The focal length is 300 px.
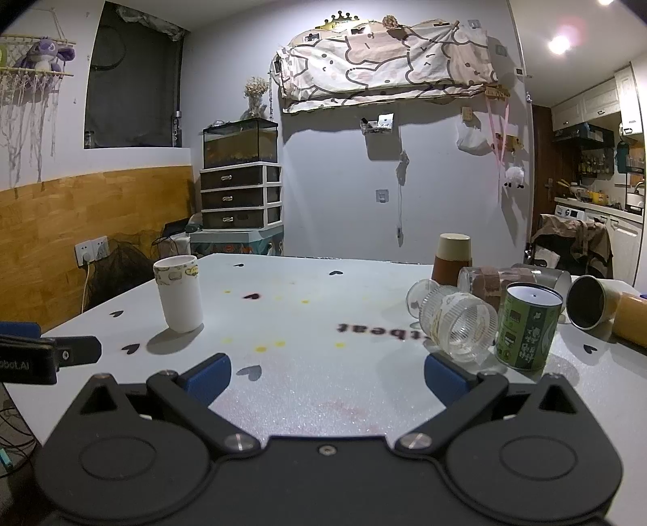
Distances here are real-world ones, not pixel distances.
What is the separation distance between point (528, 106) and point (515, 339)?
117.7 cm

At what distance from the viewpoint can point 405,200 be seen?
1.19m

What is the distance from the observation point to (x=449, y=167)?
1.09 meters

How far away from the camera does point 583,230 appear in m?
0.93

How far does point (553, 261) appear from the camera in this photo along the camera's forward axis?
3.253ft

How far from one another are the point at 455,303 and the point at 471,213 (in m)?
0.98

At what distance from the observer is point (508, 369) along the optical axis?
281 millimetres

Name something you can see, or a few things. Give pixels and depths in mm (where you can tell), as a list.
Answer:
- dark-lined cup (593, 301)
- green can (526, 327): 263 mm
- ribbed clear glass (457, 319)
- brown paper cup (452, 259): 460 mm

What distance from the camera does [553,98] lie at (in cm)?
187.6

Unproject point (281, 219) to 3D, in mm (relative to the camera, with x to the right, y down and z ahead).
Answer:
(-225, -282, 1362)

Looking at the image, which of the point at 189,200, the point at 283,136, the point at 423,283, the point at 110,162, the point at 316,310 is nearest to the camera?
the point at 423,283

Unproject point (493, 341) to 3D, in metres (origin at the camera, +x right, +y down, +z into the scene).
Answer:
(0.202, 0.075, 0.329)

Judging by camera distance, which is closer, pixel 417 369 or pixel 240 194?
pixel 417 369

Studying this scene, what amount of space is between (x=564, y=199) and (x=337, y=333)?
3063 mm

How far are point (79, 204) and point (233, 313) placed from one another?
93.6cm

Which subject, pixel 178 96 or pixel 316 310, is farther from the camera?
pixel 178 96

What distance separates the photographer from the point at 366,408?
0.818 ft

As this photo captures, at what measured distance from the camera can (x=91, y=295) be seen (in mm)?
832
